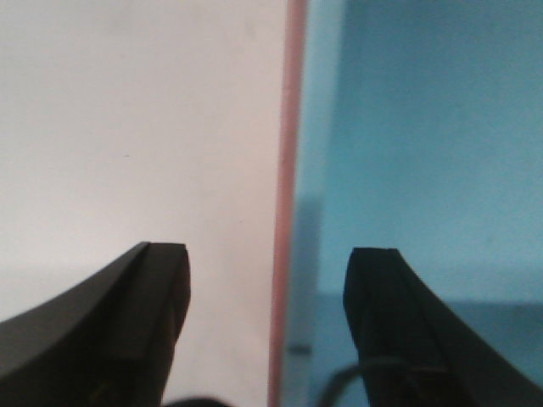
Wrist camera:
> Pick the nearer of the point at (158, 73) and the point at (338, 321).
The point at (158, 73).
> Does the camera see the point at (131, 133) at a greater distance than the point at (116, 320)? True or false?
True.
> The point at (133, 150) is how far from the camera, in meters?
Roughly 0.218 m.
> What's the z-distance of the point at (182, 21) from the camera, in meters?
Roughly 0.198 m.
